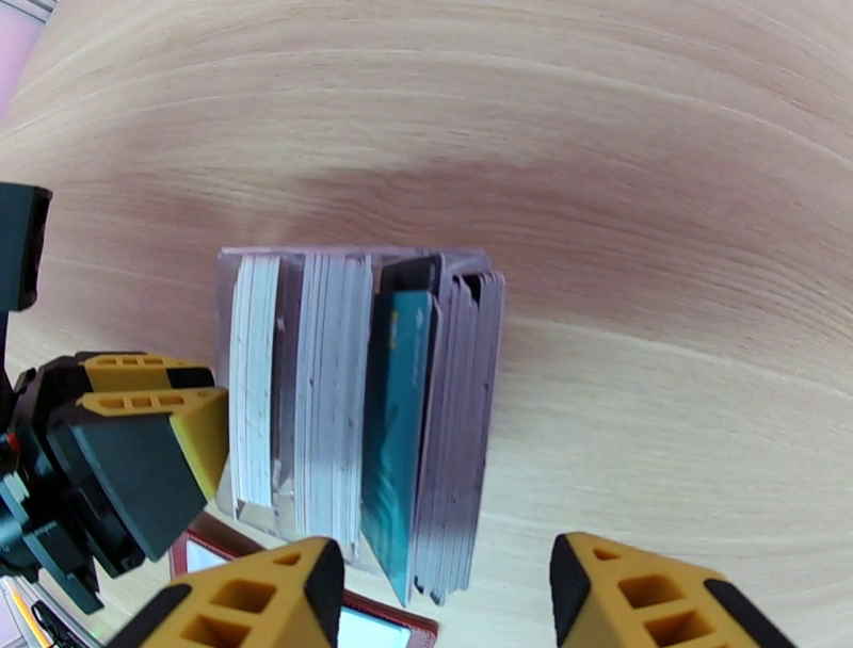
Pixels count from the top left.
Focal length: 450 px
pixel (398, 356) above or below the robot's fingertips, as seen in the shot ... above
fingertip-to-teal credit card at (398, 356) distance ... 5 centimeters
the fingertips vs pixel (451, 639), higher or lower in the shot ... higher
